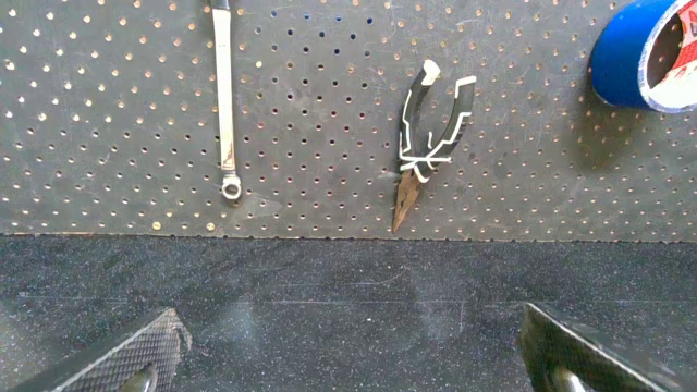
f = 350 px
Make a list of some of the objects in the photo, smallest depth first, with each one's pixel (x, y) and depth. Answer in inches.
blue tape roll: [620, 57]; 11.3 in
black and white pliers: [417, 164]; 13.0 in
silver metal wrench: [231, 188]; 13.5 in

